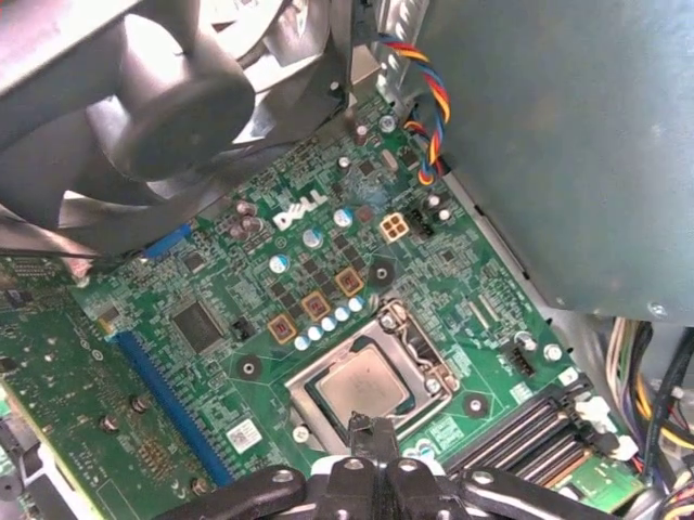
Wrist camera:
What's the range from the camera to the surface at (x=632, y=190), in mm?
Somewhere near 113 millimetres.
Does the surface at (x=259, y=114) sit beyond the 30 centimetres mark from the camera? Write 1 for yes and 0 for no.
0
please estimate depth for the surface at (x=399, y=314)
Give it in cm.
Around 19.8 centimetres.
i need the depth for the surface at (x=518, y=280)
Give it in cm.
Its depth is about 21.0 centimetres.
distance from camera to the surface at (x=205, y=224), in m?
0.200 metres from the camera.
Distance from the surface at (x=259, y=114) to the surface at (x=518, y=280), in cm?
It's about 14.4 centimetres.
